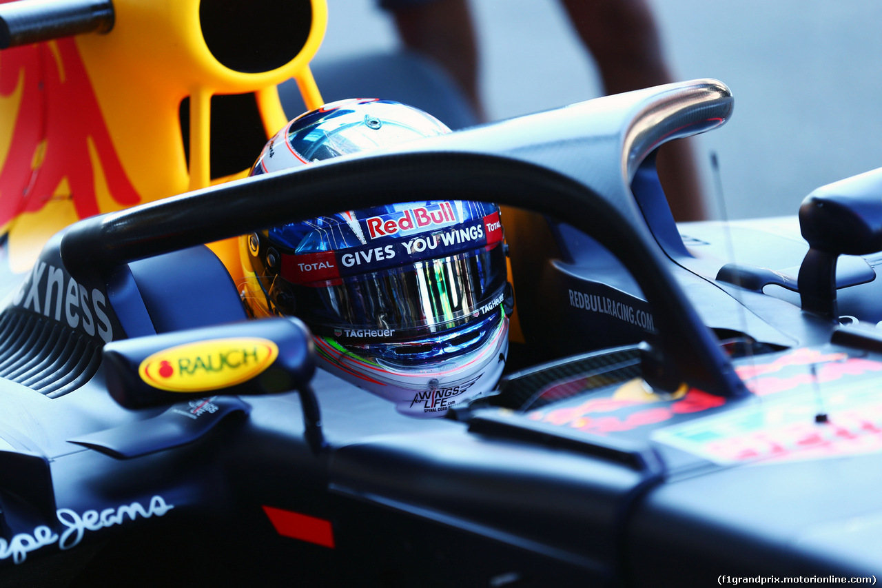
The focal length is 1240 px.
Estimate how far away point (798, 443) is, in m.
0.908
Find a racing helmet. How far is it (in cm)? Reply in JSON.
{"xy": [386, 271], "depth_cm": 131.6}
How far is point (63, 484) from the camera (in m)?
1.124
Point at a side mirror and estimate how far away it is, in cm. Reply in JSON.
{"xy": [211, 362], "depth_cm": 95.0}
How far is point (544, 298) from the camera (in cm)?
156.7
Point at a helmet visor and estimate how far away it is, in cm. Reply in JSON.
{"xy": [406, 298], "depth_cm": 132.5}
